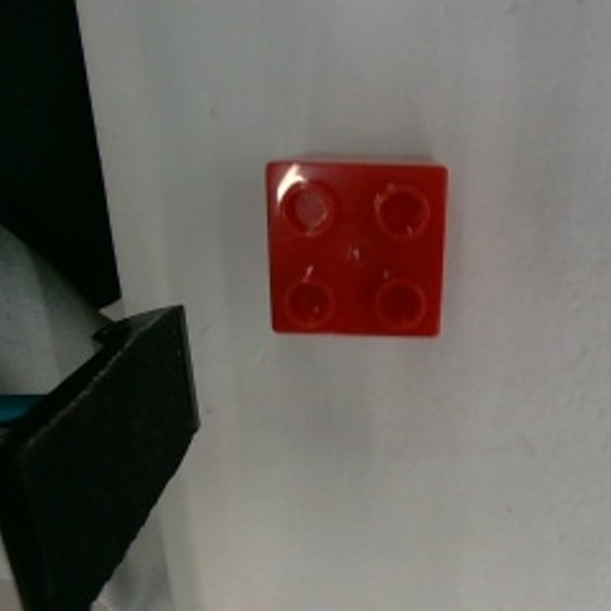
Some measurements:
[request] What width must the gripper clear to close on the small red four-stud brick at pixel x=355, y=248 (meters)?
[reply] 0.031m
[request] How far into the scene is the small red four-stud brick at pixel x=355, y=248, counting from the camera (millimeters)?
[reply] 98mm
